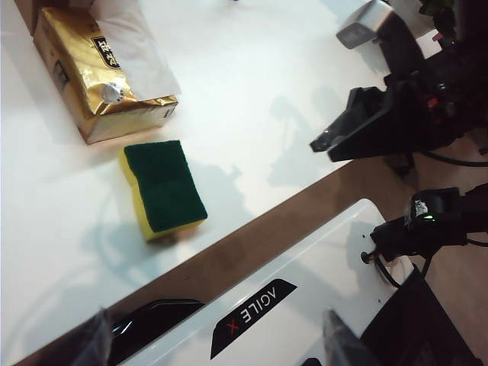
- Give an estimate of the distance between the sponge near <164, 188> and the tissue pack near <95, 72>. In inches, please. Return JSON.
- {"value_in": 5.5}
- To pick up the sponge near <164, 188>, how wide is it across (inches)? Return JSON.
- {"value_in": 2.8}
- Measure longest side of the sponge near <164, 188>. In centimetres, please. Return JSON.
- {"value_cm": 10.4}
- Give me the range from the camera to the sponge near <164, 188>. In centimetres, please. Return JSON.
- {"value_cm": 39.0}
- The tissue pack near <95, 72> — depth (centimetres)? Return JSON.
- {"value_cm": 35.8}
